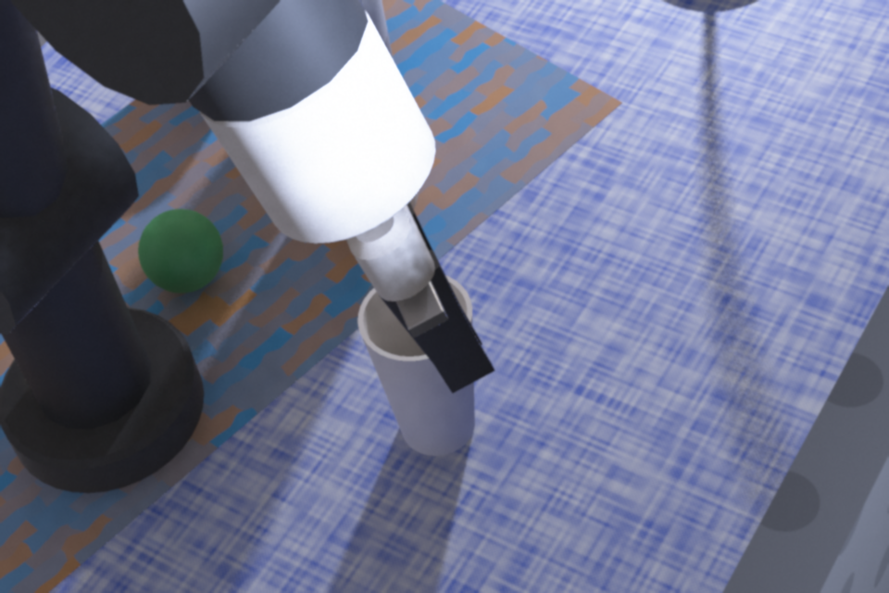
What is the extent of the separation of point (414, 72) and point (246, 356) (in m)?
0.279

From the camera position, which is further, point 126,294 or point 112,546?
point 126,294

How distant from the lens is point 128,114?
121.9cm

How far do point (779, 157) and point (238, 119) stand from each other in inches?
24.36

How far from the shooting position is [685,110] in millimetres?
1153

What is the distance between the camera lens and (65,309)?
909 mm

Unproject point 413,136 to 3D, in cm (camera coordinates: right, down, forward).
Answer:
(-1.2, -6.1, 61.3)

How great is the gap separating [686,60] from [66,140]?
507 mm

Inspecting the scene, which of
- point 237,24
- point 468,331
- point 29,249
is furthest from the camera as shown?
point 29,249

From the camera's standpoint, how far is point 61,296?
2.956 ft

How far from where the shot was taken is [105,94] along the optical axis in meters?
1.237

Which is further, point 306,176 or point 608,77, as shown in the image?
point 608,77

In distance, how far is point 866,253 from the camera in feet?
3.449

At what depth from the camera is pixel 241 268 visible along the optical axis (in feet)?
3.632

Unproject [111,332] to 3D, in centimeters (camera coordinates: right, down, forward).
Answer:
(-19.6, 2.1, 94.9)

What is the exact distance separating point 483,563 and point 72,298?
0.281m

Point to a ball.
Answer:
[181, 250]

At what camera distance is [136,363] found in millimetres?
986
